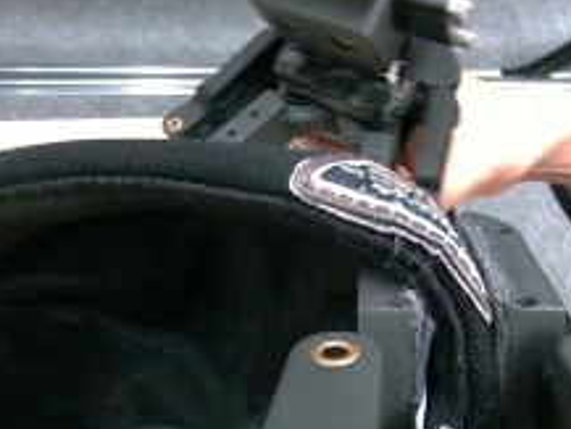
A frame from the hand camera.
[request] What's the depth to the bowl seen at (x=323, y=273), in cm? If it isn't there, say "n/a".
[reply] n/a
[request] Does this frame include the sewn label? (Y/N)
[reply] Y
[request] Is pixel (x=514, y=335) located more distant from the camera compared to pixel (x=174, y=396)? (Y/N)
[reply] N
